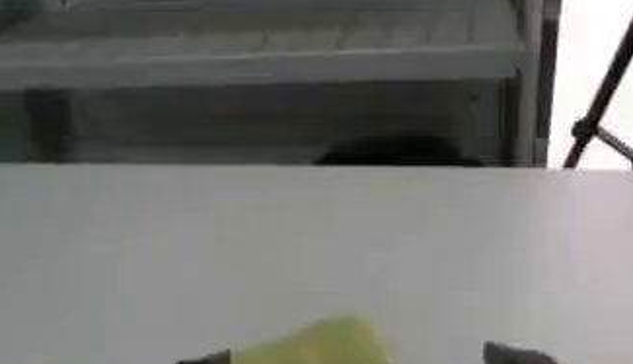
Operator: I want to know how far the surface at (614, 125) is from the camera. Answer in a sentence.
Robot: The picture puts the surface at (614, 125) at a depth of 113.4 centimeters.
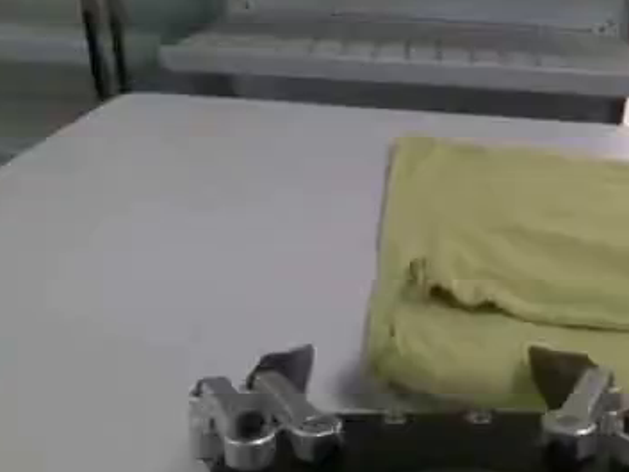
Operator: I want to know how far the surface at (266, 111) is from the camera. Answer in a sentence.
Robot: The picture puts the surface at (266, 111) at a depth of 52.9 centimeters.
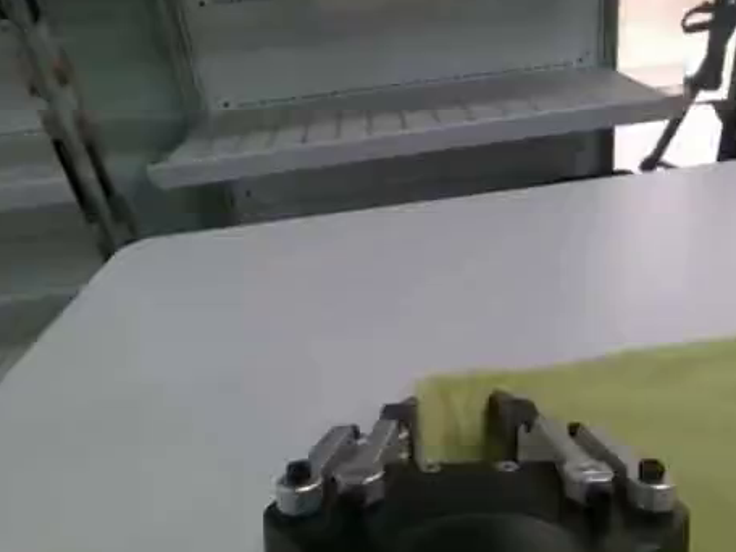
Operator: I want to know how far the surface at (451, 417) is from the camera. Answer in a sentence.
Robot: The picture puts the surface at (451, 417) at a depth of 21.8 centimeters.
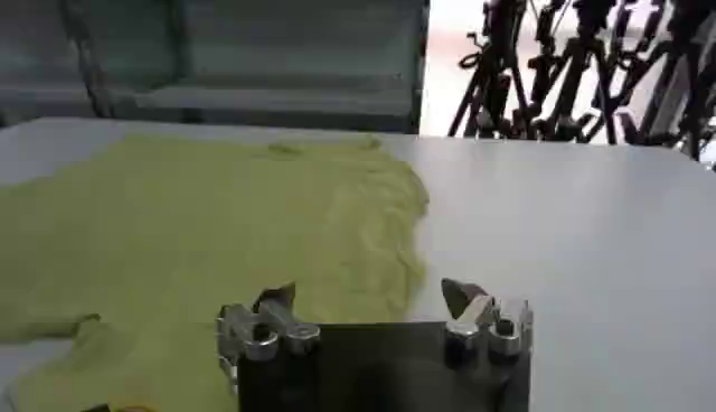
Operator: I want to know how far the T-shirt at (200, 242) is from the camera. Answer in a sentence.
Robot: The picture puts the T-shirt at (200, 242) at a depth of 36.5 centimeters.
